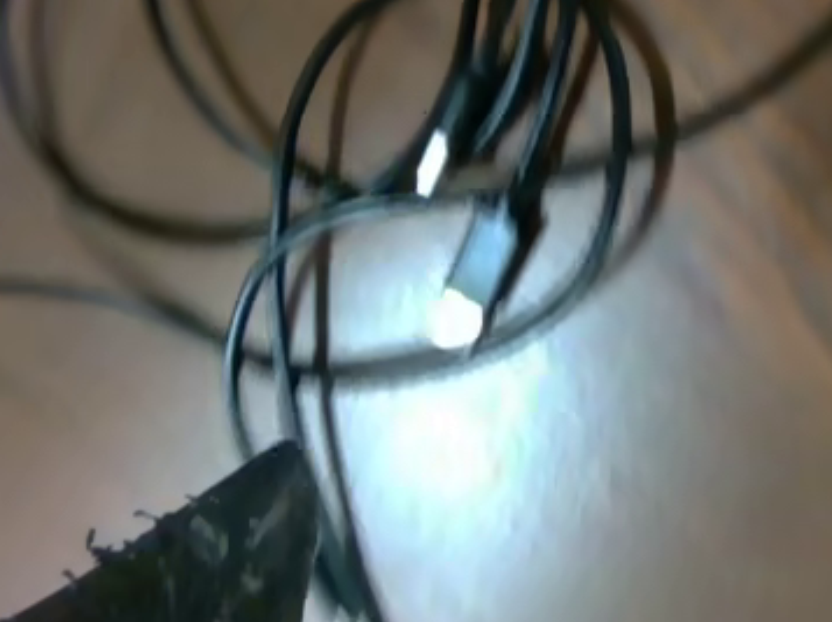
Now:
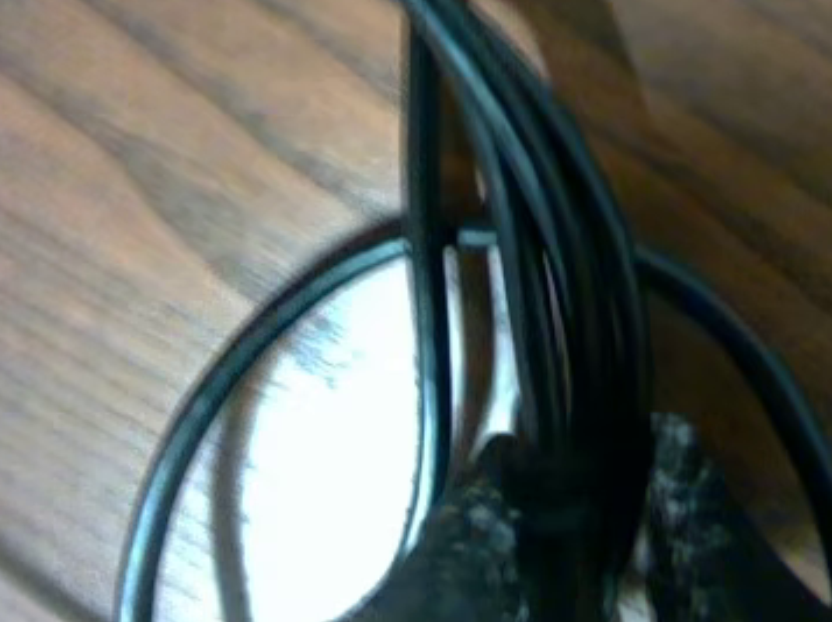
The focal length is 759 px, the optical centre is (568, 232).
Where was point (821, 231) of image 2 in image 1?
[653, 1]
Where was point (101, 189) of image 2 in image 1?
out of view
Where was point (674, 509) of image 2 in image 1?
on the gripper
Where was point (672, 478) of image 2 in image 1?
on the gripper
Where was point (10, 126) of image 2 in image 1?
out of view
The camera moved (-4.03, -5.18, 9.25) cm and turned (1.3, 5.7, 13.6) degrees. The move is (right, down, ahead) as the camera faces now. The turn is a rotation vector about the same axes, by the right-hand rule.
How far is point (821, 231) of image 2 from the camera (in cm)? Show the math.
Match in image 1: (653, 1)
Lens distortion: small
Corrected for the turn = (653, 1) rotated by (-1.3, -5.7, -13.6) degrees = (523, 16)
Shift in x = 523 - 821 = -298 px
Pixels from centre = 523 - 568 = -45 px
Depth = (focal length × move right - pixels from centre × move ahead) / shift = (759 × (-4.03) - (-45) × 9.25) / (-298) = (-3058.77 - (-416.25)) / (-298) = -2642.52 / (-298) = 8.9 cm
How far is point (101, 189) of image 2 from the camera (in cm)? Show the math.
Match in image 1: out of view, so can't triangulate
Depth by eye ≈ 10.0 cm
